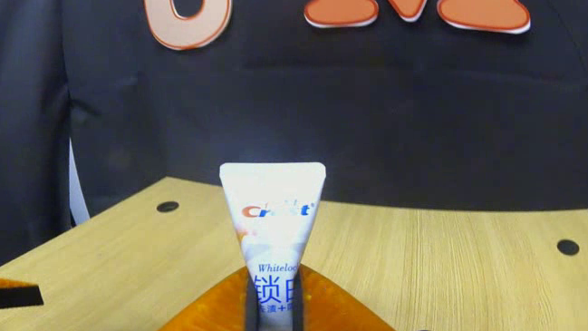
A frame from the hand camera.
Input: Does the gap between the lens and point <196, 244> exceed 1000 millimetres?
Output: Nope
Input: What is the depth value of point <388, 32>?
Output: 387 millimetres
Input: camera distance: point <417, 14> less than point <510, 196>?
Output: Yep
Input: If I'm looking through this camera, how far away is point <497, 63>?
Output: 342 millimetres
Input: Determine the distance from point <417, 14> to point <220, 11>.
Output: 330 millimetres
